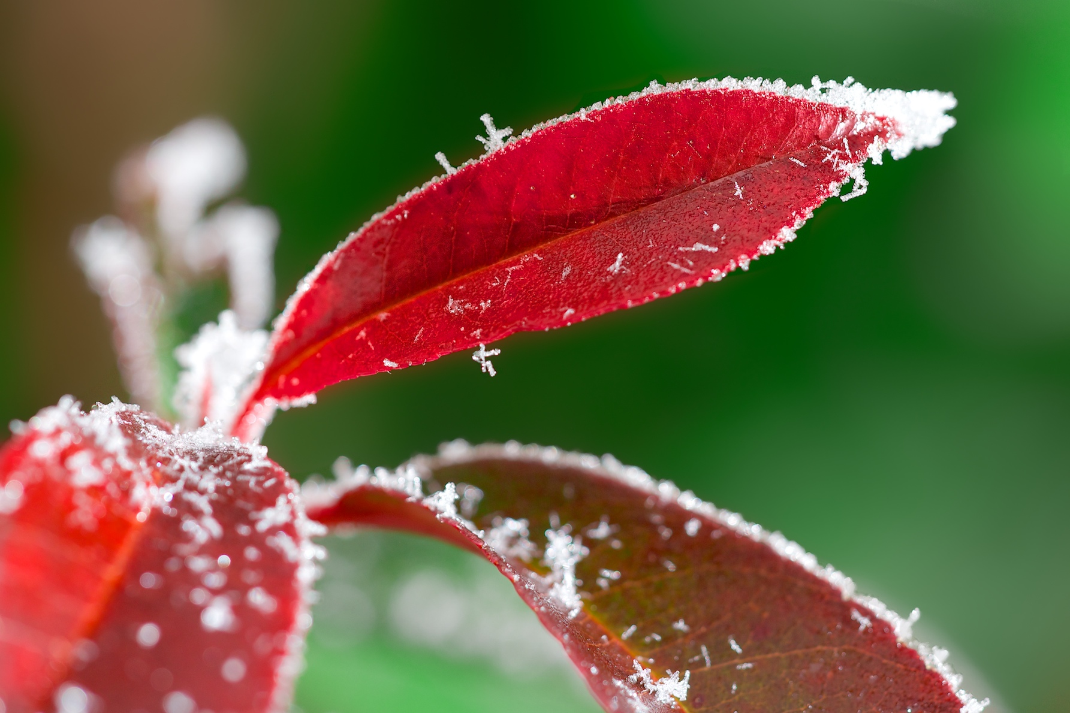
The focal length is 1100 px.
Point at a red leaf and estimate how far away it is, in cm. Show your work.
Location: (583, 223)
Opposite edges: (273, 341), (947, 95)
Span in the image = √((947 − 273)² + (341 − 95)²) = 717 px
True span ≈ 5.0 cm
Distance from the camera = focal length × true span ÷ span in the image = 1100 × 5.0 ÷ 717 = 7.7 cm
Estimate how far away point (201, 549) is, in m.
0.063
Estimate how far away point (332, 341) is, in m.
0.082
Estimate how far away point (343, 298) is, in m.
0.081
